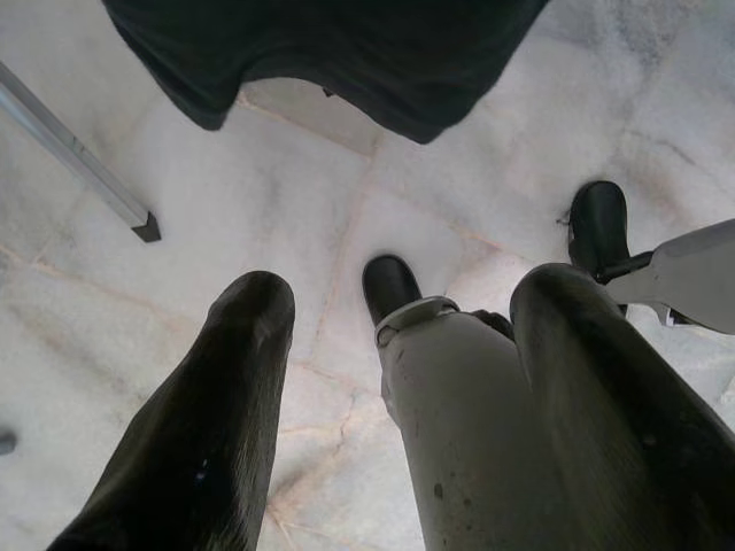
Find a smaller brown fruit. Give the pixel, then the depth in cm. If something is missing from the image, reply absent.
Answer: absent
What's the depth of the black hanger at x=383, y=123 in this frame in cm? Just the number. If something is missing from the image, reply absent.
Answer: absent
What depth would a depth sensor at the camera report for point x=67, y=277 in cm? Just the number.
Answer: 57.2
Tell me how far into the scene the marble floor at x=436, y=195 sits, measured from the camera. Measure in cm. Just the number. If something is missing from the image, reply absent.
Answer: 57.4
